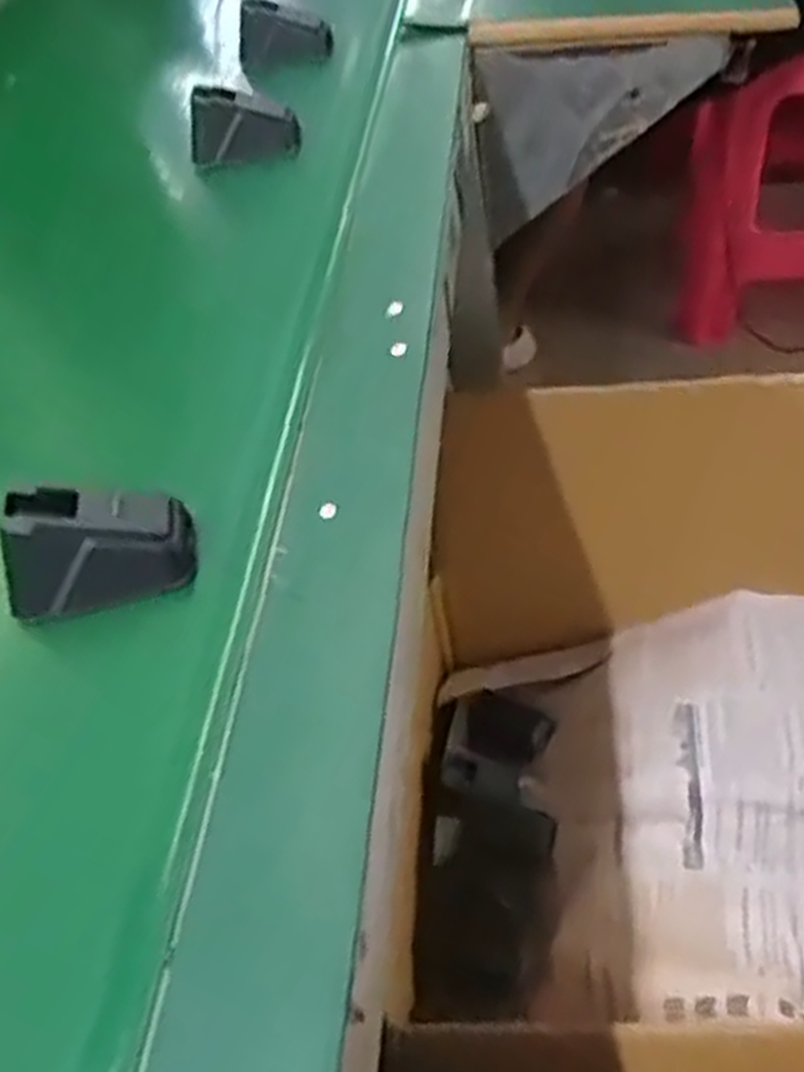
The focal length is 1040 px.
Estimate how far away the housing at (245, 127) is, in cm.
67.3
